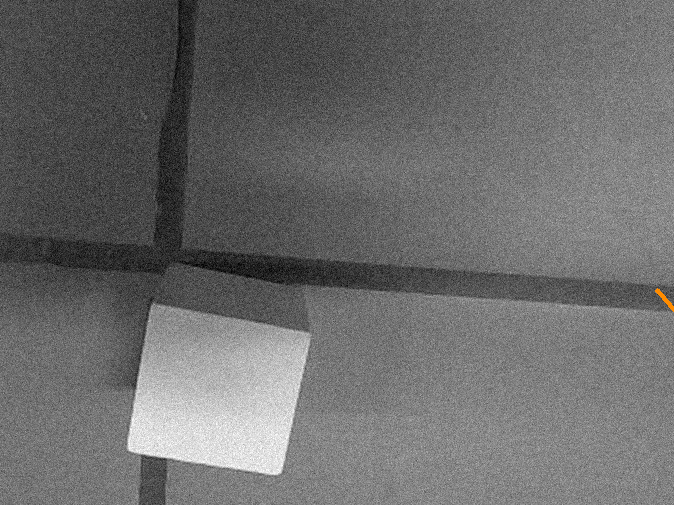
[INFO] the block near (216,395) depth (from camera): 0.261 m
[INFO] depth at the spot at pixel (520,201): 0.305 m
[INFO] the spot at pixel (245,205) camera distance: 0.299 m
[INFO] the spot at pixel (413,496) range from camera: 0.328 m
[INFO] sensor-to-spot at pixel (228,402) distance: 0.262 m
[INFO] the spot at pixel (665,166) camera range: 0.306 m
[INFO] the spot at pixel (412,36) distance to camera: 0.290 m
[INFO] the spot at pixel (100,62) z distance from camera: 0.284 m
